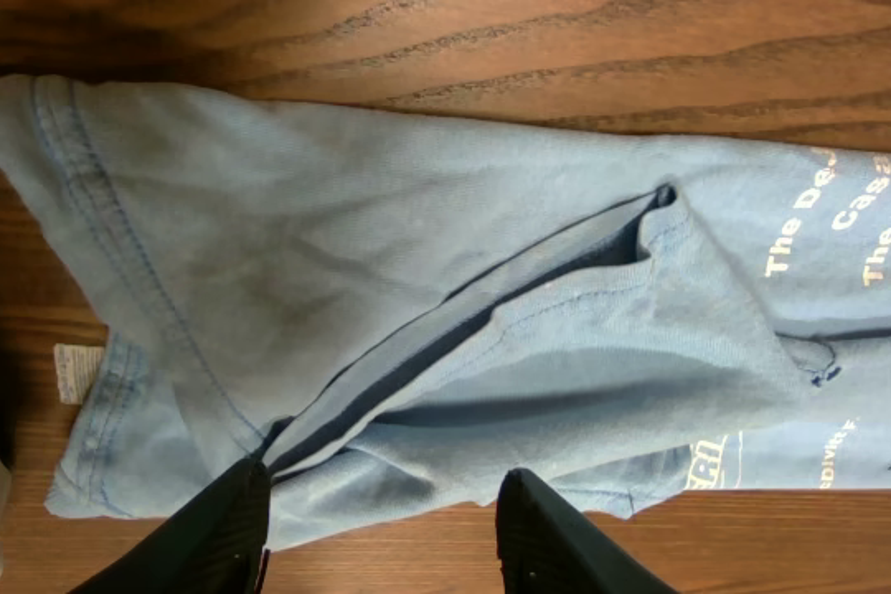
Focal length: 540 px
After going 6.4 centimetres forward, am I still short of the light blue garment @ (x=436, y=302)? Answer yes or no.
Yes.

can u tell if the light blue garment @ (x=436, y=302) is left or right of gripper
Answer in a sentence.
In this image, the light blue garment @ (x=436, y=302) sits on the gripper's right.

